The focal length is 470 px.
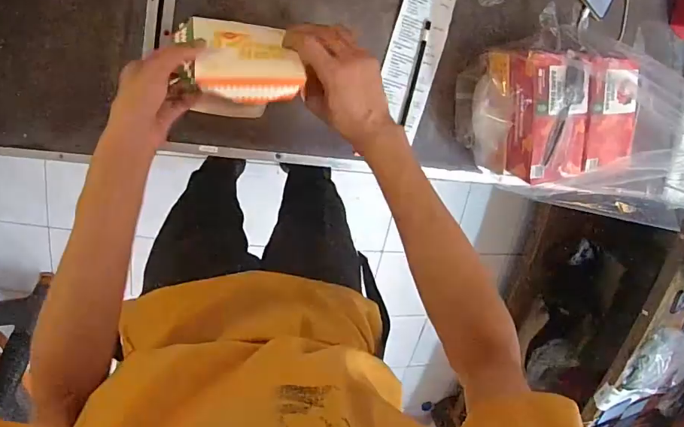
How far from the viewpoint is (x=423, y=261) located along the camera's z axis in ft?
1.529

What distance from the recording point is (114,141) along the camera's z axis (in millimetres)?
373

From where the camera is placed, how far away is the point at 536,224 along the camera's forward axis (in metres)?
1.900

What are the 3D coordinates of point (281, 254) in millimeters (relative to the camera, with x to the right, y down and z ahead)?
(-96, 66, 734)

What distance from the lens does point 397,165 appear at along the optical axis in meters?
0.475

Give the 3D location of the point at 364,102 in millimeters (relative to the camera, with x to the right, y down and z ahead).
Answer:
(25, -113, 468)

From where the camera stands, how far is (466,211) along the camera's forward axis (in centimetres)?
178.2

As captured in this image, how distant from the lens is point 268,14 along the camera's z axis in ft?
1.770

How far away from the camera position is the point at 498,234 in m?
2.066

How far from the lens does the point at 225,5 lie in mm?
522

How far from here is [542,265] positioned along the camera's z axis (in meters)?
1.871

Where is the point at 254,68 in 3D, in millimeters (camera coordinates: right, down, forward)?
(-84, -142, 434)
